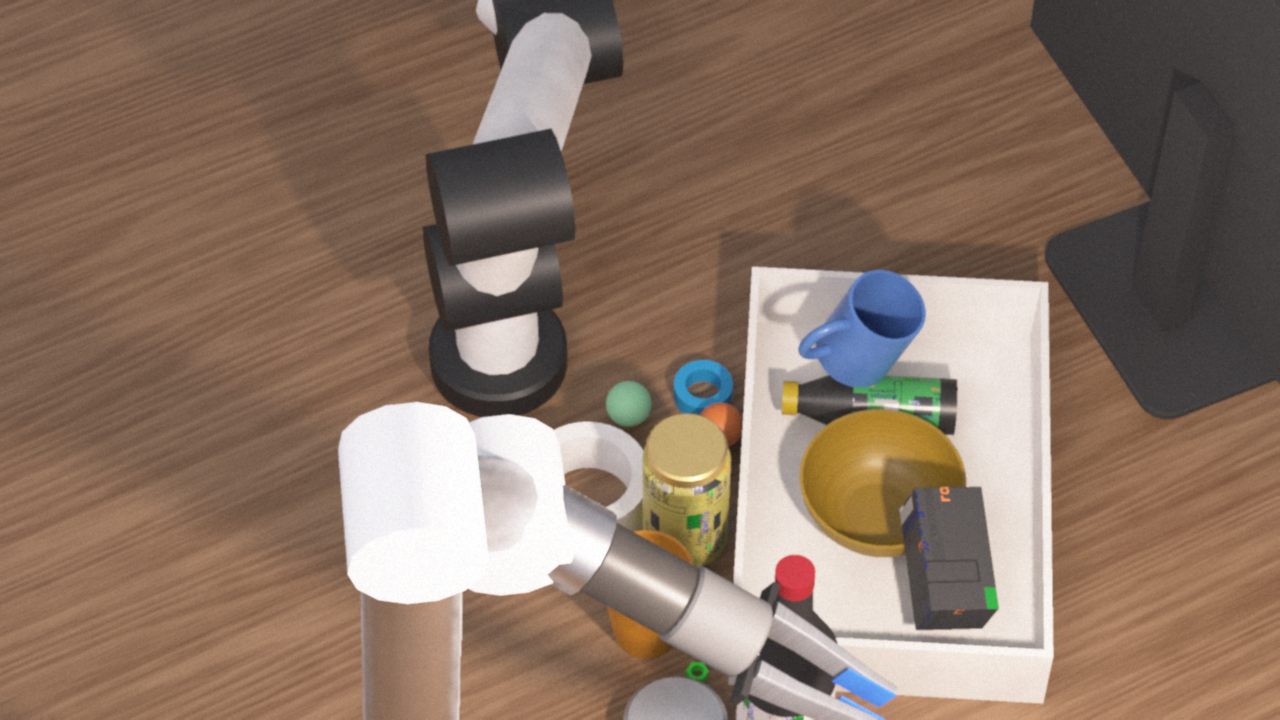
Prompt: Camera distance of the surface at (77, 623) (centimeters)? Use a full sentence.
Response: In camera coordinates, the surface at (77, 623) has a depth of 255 centimetres.

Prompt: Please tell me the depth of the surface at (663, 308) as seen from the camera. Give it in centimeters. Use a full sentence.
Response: The picture puts the surface at (663, 308) at a depth of 274 centimetres.

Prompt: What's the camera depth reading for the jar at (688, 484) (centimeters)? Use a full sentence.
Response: The camera is separated from the jar at (688, 484) by 247 centimetres.

